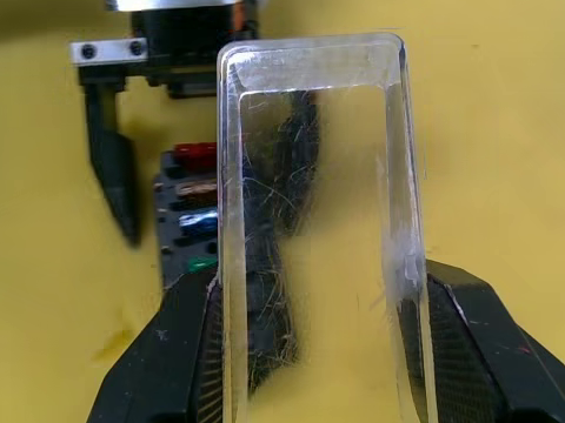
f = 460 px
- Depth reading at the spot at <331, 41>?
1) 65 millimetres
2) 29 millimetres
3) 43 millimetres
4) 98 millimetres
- 4
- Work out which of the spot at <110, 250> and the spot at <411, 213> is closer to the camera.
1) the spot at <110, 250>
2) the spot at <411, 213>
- 2
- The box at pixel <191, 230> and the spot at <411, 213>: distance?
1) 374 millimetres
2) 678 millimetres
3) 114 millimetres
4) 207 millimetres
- 3
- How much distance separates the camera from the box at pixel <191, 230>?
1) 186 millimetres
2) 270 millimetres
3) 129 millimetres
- 1
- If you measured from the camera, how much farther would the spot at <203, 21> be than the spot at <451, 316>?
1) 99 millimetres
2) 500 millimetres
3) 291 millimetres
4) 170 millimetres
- 1
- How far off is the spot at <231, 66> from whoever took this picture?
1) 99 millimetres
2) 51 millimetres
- 1
